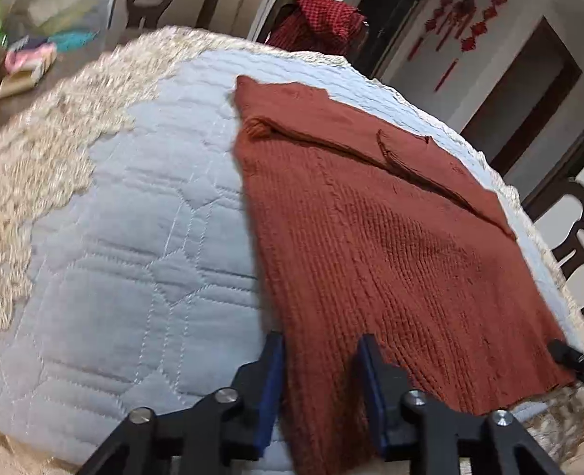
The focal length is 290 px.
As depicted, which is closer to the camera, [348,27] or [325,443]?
[325,443]

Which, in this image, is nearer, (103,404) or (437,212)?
(103,404)

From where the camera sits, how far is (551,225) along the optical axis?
0.610m

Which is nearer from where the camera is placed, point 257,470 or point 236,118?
point 257,470

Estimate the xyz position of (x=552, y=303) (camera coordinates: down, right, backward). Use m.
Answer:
(0.076, 0.335, -0.258)

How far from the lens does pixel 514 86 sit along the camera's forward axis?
2.142 metres

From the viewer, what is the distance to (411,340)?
0.133 meters

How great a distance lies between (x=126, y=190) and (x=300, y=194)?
0.107 meters

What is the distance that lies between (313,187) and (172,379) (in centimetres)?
14.4

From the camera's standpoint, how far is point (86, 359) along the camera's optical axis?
0.278 feet

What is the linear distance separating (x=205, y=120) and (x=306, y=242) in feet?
0.493

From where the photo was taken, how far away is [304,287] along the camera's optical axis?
0.136 m

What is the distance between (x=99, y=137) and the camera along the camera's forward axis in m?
0.170

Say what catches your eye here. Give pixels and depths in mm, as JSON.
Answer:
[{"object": "rust-red knitted sweater", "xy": [385, 242], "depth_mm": 182}, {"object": "quilted blue-grey table cover", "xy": [134, 271], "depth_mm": 118}]

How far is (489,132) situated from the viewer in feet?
8.209

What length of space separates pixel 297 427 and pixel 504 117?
3.457 metres

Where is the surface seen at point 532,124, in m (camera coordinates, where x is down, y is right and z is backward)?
(-1.258, 2.403, -2.070)

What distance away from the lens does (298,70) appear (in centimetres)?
44.0
